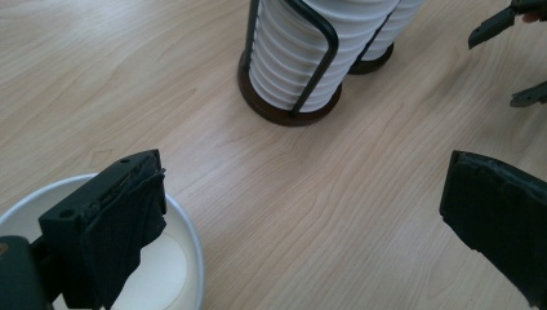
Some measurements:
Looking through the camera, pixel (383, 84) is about 314 mm away.
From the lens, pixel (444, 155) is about 296 mm away.
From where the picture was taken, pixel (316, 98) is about 244 mm away.
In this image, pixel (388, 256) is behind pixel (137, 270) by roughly 44 mm.
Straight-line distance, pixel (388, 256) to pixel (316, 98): 152 mm.
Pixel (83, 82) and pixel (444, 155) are 361 mm apart.
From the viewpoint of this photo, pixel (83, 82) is 248 mm away.
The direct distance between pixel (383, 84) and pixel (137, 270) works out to 298 mm.
